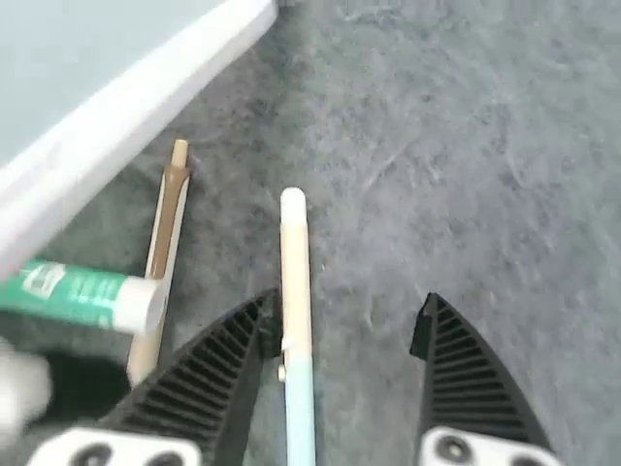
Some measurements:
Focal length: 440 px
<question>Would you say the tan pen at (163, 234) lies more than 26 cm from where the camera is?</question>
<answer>no</answer>
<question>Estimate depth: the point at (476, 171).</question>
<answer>22.9 cm</answer>
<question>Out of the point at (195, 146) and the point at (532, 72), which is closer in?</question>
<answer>the point at (195, 146)</answer>
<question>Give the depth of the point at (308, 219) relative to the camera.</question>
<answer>20.7 cm</answer>
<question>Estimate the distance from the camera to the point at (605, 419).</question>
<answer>22.3 cm</answer>
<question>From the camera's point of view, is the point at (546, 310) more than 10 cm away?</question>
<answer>yes</answer>
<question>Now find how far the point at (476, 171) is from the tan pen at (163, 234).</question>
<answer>15.8 cm</answer>
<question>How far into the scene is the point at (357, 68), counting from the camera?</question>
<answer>22.5 cm</answer>
